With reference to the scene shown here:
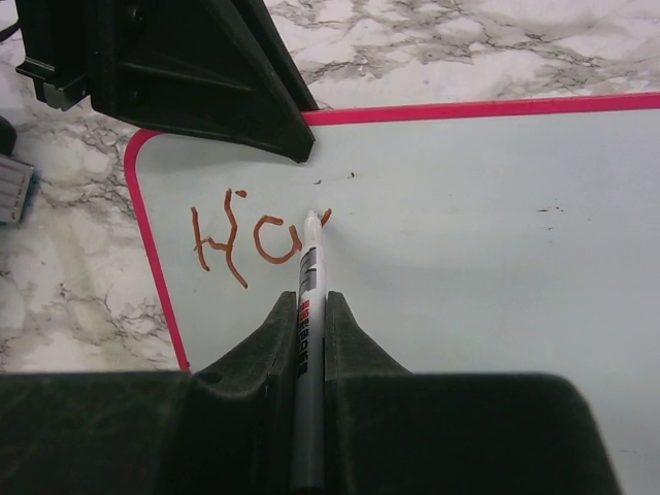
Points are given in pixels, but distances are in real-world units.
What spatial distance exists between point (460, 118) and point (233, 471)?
160 mm

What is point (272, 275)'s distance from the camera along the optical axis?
20.9 centimetres

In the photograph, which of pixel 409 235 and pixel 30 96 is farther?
pixel 30 96

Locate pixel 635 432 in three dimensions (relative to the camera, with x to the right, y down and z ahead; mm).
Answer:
(164, 99, 216)

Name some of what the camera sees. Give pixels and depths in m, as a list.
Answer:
- board (495, 258): 0.190 m
- white marker (307, 278): 0.149 m

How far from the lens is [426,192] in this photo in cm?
18.3

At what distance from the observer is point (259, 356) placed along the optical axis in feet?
0.29

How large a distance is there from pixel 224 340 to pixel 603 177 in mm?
202

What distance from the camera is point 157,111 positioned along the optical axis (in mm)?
164

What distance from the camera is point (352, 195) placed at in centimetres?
18.8

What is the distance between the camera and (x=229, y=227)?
202mm

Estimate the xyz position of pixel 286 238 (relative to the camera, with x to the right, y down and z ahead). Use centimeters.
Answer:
(-2.3, -0.5, 20.1)

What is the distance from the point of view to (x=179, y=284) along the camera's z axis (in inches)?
8.55

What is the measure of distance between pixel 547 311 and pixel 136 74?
0.683 ft

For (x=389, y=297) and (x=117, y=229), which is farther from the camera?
(x=117, y=229)

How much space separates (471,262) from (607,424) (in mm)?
124

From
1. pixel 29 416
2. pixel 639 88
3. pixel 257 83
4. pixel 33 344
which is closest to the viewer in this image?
pixel 29 416

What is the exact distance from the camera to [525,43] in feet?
1.24
